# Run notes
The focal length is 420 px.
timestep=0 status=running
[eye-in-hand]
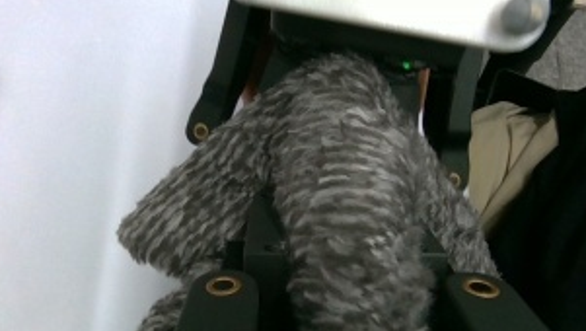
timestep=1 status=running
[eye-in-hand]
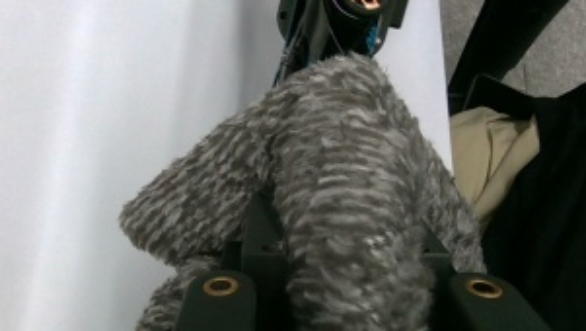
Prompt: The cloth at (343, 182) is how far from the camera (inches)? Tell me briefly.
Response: Maybe 2.8 inches.

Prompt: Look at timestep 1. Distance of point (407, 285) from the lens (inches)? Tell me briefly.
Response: I'd say 2.5 inches.

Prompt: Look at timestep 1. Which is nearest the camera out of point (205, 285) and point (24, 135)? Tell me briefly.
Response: It looks like point (205, 285) is nearer.

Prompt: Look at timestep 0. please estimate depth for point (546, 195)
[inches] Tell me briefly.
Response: About 13.6 inches.

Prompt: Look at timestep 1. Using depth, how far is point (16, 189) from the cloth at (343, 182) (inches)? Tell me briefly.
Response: About 8.7 inches.

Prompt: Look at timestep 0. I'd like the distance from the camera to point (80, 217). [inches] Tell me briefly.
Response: Roughly 10.3 inches from the viewpoint.

